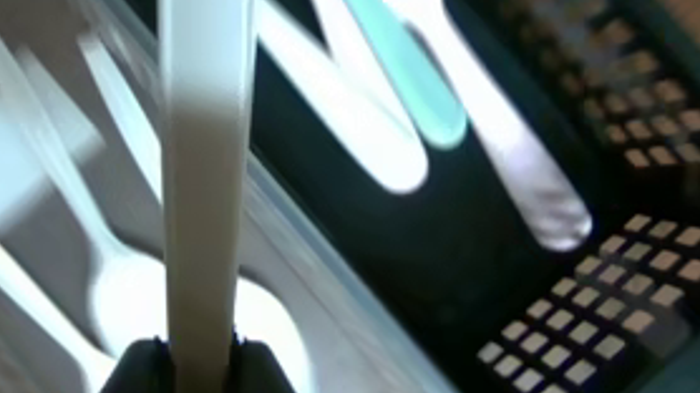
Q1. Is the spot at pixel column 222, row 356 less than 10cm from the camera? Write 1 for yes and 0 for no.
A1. 1

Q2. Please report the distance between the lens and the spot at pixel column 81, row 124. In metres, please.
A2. It's 0.310m away.

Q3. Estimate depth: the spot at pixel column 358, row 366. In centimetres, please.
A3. The spot at pixel column 358, row 366 sits about 33.2cm away.

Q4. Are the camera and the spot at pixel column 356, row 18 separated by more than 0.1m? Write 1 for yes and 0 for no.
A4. 1

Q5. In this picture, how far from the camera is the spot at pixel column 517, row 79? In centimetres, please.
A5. Around 33.6cm.

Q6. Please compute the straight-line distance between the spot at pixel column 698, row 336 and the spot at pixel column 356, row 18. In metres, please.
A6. roughly 0.153m

